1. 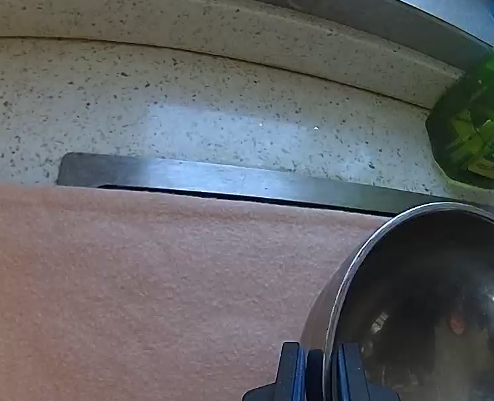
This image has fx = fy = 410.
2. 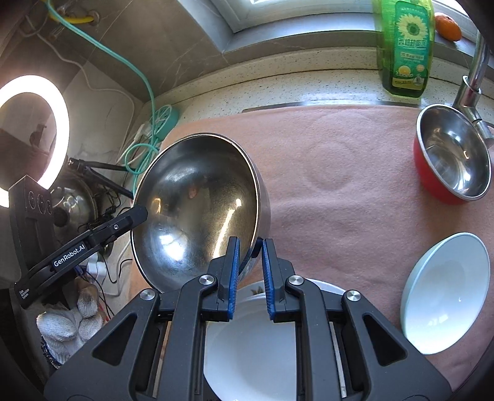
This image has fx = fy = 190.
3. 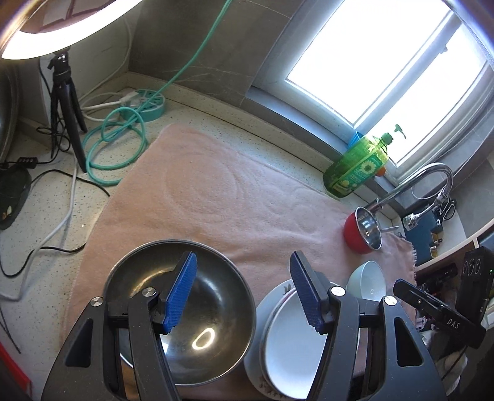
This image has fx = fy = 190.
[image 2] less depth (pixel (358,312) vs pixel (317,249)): pixel (358,312)
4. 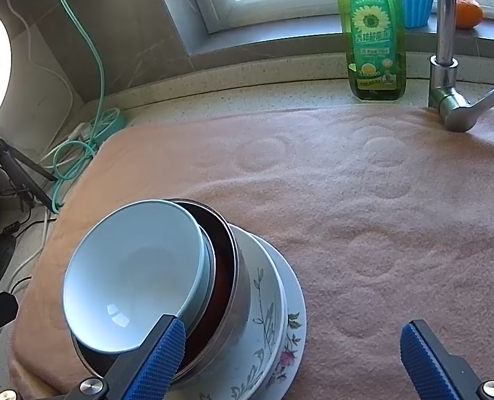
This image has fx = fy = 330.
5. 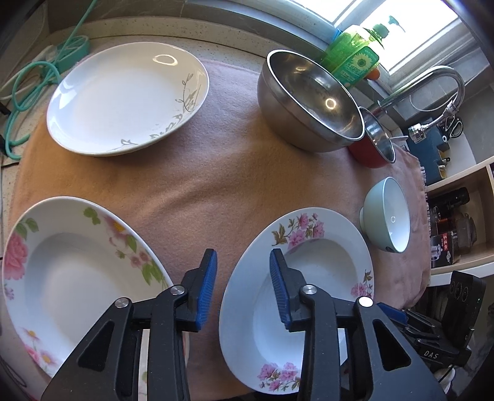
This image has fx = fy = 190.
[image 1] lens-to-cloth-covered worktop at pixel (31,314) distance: 5.9 in
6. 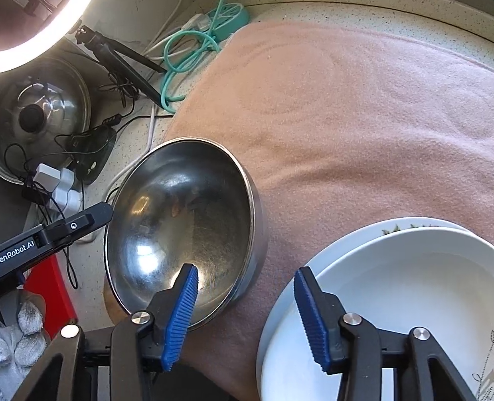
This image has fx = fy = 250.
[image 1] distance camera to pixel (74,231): 6.8 in
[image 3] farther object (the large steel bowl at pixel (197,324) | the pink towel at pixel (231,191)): the pink towel
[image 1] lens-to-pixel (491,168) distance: 11.0 in
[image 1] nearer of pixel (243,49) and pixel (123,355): pixel (123,355)
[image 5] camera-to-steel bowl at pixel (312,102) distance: 8.3 in
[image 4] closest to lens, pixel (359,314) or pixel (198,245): pixel (198,245)
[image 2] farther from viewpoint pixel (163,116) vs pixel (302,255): pixel (163,116)
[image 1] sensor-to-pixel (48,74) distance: 9.5 in
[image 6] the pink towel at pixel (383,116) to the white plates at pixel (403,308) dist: 6.3 in
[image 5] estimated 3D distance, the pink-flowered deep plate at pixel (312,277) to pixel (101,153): 8.7 in
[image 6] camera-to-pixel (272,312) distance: 6.2 in
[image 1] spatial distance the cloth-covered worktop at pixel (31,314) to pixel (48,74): 6.5 in
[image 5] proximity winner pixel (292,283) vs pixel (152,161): pixel (292,283)
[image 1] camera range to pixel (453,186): 12.1 in
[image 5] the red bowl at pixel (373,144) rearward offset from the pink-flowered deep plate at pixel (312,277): 1.6 in
